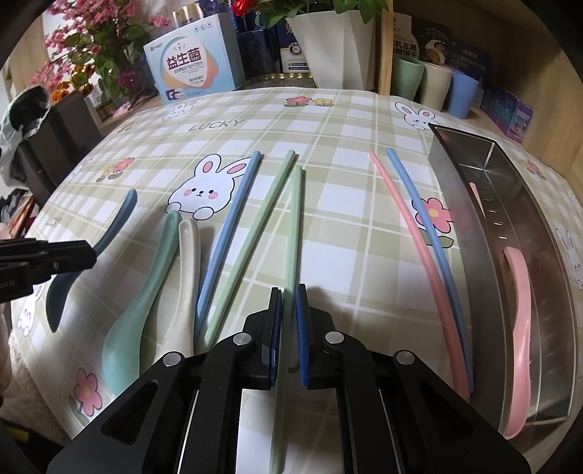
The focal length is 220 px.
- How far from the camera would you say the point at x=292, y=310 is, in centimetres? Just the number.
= 12.6
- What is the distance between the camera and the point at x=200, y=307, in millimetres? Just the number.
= 127
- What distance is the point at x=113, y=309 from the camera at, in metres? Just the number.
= 0.134
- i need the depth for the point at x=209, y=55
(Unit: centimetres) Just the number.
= 39.2
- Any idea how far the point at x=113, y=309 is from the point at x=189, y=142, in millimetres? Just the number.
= 236
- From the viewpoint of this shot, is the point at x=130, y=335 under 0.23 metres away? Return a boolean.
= True
